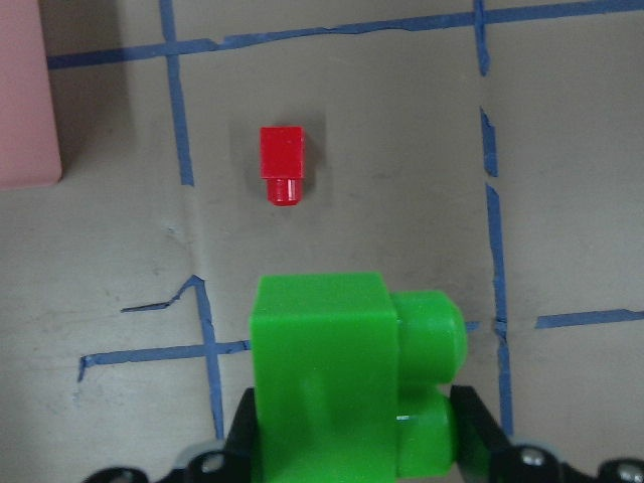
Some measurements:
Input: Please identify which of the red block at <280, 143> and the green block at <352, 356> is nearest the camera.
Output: The green block.
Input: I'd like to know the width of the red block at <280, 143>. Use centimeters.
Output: 3.1 cm.
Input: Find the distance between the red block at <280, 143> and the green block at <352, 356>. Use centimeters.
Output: 24.1 cm.
